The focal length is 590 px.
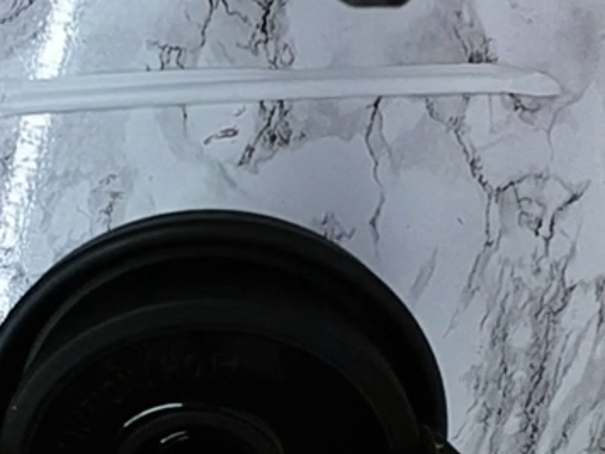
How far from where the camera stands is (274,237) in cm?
9.6

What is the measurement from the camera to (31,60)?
0.632 feet

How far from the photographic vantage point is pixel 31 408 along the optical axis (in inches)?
3.19

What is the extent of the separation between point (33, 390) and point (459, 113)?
0.186 metres

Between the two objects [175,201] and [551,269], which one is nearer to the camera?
[175,201]

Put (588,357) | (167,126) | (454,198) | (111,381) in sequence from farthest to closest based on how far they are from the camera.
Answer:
1. (588,357)
2. (454,198)
3. (167,126)
4. (111,381)

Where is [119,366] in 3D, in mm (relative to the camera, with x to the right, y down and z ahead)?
(-26, 21, 82)

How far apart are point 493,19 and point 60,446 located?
21.2 centimetres

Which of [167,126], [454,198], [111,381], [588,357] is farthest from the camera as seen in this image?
[588,357]

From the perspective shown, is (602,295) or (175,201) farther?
(602,295)

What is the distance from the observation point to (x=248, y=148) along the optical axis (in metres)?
0.209

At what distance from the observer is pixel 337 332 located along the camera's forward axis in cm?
8.6

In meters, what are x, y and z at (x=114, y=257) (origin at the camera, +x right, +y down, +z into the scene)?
(-0.031, 0.005, 0.094)

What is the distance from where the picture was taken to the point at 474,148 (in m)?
0.223

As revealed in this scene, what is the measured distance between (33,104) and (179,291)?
0.147 metres

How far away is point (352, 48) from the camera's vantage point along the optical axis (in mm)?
210

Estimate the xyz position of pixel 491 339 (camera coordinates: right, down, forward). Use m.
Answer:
(0.080, 0.047, 0.235)

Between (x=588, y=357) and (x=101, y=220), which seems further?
(x=588, y=357)

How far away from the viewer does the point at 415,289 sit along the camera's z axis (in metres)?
0.226

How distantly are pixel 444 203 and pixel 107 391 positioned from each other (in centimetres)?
16.7

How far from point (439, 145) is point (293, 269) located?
0.459ft

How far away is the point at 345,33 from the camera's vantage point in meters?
0.209

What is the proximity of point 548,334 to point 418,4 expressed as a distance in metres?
0.147
